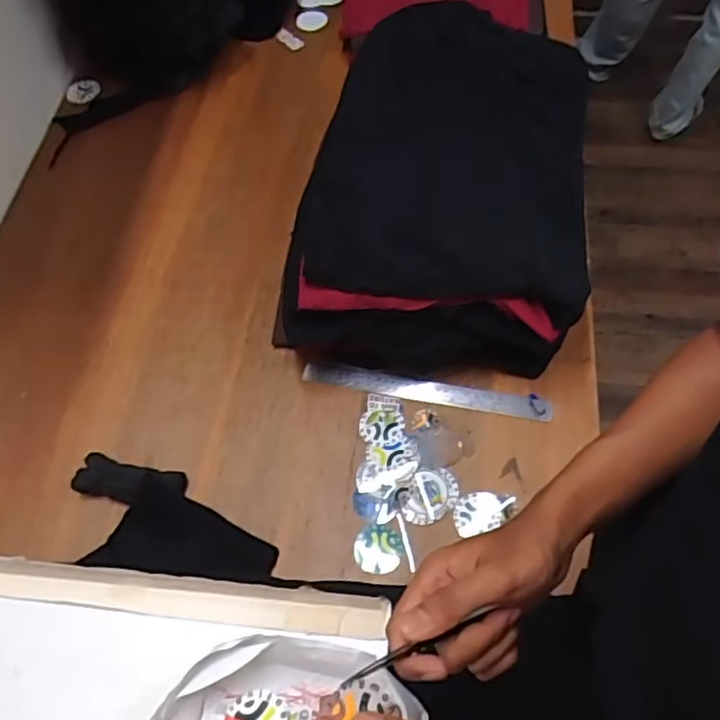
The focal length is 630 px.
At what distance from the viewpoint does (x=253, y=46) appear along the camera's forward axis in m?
1.18

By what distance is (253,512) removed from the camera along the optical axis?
0.77 meters

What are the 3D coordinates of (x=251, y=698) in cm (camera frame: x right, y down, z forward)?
(-8.5, 27.2, 52.0)

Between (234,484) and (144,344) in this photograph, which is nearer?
(234,484)

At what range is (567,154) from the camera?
88.2 cm

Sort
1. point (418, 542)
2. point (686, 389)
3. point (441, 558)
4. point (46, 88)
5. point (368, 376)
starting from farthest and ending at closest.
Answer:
point (46, 88)
point (368, 376)
point (418, 542)
point (686, 389)
point (441, 558)

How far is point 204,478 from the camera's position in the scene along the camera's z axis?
2.599 ft

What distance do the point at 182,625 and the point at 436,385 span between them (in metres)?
0.41

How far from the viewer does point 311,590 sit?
1.915ft

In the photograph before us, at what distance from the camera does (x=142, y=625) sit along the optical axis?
565mm

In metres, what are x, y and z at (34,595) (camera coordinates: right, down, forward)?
(-0.280, 0.205, 0.582)

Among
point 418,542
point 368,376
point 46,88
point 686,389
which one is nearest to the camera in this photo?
point 686,389

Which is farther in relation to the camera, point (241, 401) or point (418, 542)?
point (241, 401)

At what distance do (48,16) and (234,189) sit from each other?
0.42 meters

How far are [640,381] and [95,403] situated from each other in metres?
1.31

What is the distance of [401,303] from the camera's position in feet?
2.37

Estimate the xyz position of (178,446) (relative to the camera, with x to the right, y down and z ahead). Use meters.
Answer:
(-0.221, 0.107, 0.814)

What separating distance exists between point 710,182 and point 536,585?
77.76 inches

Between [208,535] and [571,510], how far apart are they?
466 mm

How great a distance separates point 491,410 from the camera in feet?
2.62

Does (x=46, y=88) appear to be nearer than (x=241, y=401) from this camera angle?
No

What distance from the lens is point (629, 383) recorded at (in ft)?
5.26

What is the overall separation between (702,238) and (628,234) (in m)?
0.22
